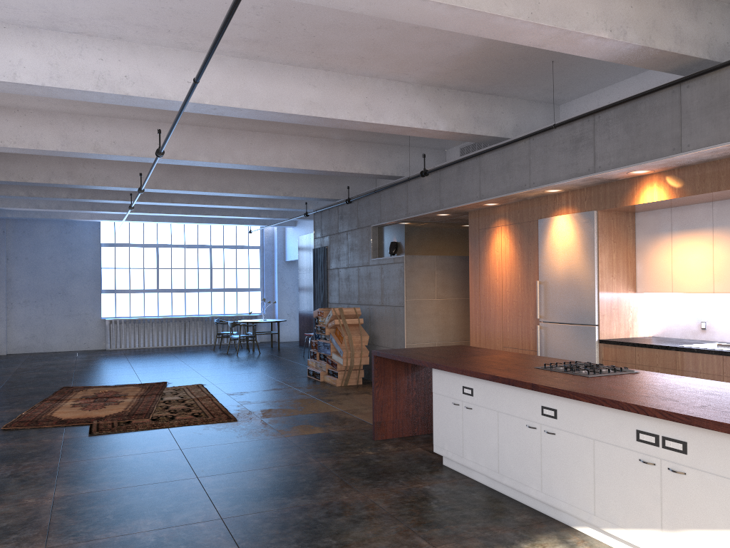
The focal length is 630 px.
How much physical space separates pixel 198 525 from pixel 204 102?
13.0 feet

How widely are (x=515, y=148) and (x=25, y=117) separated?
6.19 meters

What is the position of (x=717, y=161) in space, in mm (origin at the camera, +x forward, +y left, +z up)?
(5531, -2852, 1105)

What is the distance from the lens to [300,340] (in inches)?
715

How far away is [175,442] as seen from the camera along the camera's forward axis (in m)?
6.75

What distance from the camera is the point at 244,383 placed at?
11.0m

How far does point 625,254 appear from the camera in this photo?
7.00 metres

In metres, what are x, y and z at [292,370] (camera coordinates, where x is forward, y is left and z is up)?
(12.63, 1.98, -1.66)

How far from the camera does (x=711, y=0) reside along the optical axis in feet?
17.0

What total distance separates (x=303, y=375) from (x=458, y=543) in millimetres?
8140

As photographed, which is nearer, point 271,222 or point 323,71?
point 323,71

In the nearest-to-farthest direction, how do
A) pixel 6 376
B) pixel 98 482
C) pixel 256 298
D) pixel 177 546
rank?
pixel 177 546, pixel 98 482, pixel 6 376, pixel 256 298

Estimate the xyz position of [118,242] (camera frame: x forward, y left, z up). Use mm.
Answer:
(18044, 7810, 1281)

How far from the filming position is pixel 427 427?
7026mm

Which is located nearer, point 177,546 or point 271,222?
point 177,546

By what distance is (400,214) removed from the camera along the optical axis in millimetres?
10034

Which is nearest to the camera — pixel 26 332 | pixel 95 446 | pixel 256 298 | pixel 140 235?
pixel 95 446

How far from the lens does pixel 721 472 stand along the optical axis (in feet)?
10.4

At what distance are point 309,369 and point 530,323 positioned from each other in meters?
5.07

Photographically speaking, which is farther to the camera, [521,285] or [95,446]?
[521,285]

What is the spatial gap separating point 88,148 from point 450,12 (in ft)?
19.9

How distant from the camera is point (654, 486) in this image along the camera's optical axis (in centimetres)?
356

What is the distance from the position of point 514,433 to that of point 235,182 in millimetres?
8860
